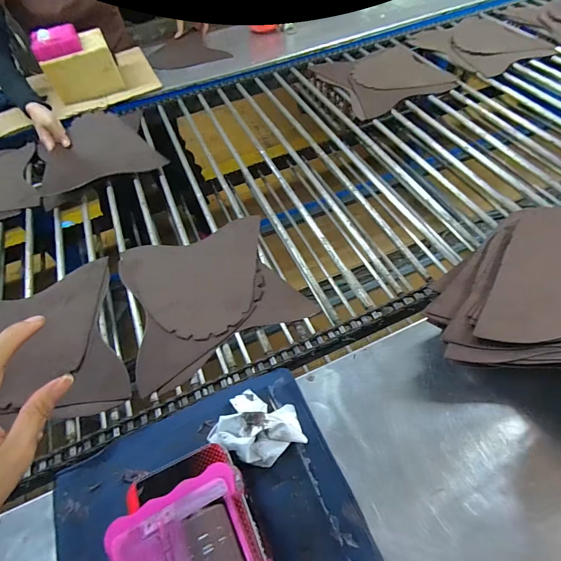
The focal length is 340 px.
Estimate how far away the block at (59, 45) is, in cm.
86.7
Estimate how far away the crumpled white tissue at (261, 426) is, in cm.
41.0
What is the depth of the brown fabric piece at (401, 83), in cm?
92.5
